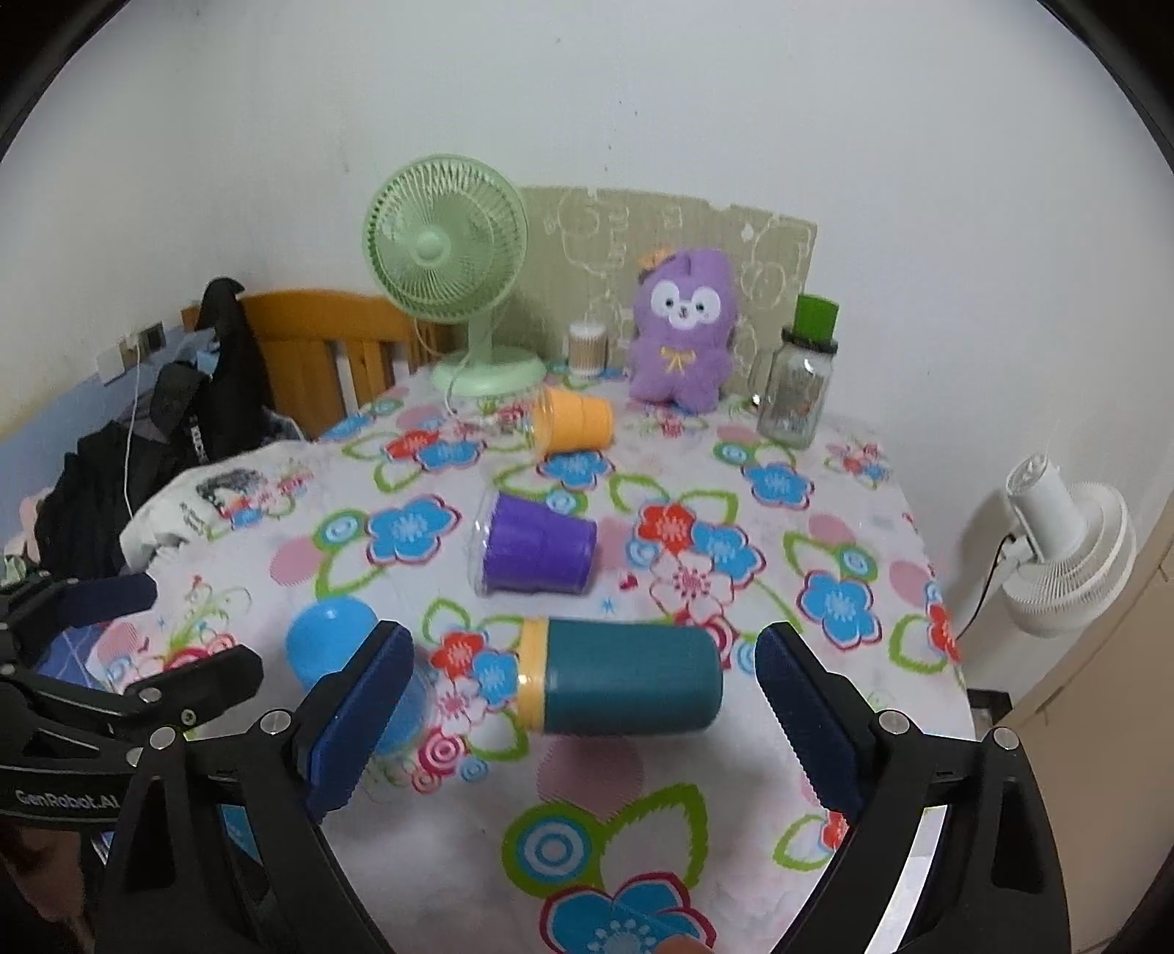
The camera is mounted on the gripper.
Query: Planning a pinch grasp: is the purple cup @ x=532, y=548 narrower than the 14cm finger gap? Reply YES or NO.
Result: YES
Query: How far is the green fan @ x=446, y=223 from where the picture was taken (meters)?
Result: 0.422
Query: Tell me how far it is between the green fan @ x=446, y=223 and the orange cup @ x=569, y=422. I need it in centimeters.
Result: 27.4
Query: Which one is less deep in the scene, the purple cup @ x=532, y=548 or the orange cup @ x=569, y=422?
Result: purple cup
